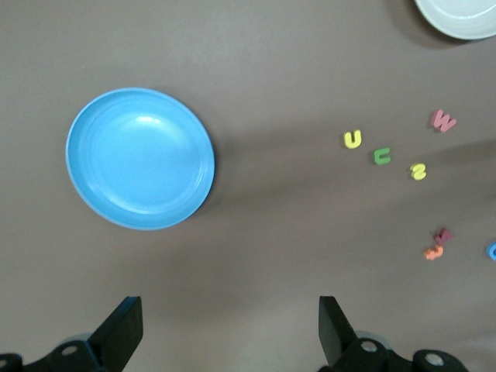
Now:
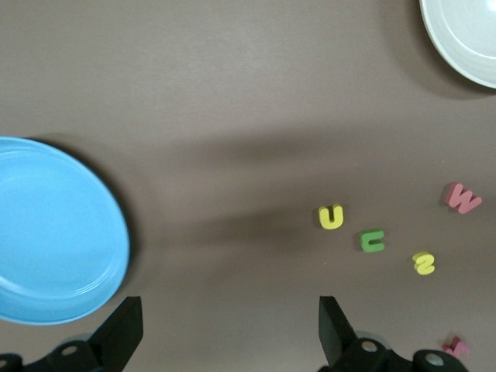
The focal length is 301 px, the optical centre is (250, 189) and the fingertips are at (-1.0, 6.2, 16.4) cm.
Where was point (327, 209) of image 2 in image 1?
[349, 133]
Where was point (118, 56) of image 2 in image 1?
[203, 28]
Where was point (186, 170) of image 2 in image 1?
[250, 110]
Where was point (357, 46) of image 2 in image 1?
[367, 14]
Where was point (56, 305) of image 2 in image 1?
[156, 217]
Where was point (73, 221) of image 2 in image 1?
[172, 150]
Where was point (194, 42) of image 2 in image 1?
[256, 16]
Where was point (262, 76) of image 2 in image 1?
[303, 38]
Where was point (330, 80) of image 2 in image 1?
[349, 39]
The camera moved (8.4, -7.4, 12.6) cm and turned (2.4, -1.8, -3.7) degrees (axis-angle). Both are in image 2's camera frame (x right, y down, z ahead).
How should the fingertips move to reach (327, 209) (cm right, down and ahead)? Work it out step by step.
Same point in image 1: (349, 133)
Lens distortion: small
Corrected for the turn = (349, 133) rotated by (-2.4, 1.8, 3.7) degrees = (362, 152)
Shift in y = 152 - 209 = -57 px
Pixels from centre = 152 - 189 = -37 px
Depth = (focal length × move down - pixels from centre × move ahead) / shift = (301 × (-7.4) - (-37) × 12.6) / (-57) = (-2227.4 - (-466.2)) / (-57) = -1761.2 / (-57) = 30.9 cm
Right of the camera = (x - centre x) × depth / focal length = (327 - 250) × 30.9 / 301 = 7.9 cm
Down from the camera = (y - centre y) × depth / focal length = (209 - 189) × 30.9 / 301 = 2.1 cm
From the fingertips = (right, down, depth) - fingertips = (7.9, 2.1, 30.9) - (-1.0, 6.2, 16.4) = (8.9, -4.1, 14.5) cm
Would closing now pinch that exact spot? no
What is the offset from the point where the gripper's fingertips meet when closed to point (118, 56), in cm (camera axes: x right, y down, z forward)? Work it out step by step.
Same point in image 1: (203, 28)
Lens distortion: small
Corrected for the turn = (203, 28) rotated by (-2.4, 1.8, 3.7) degrees = (223, 42)
Shift in x = 223 - 118 = 105 px
Pixels from centre = 223 - 250 = -27 px
Depth = (focal length × move right - pixels from centre × move ahead) / shift = (301 × 8.4 - (-27) × 12.6) / 105 = (2528.4 - (-340.2)) / 105 = 2868.6 / 105 = 27.3 cm
Right of the camera ≈ -12.1 cm
Down from the camera ≈ -12.2 cm
From the fingertips = (right, down, depth) - fingertips = (-12.1, -12.2, 27.3) - (-1.0, 6.2, 16.4) = (-11.1, -18.4, 10.9) cm
Would closing now pinch that exact spot? no
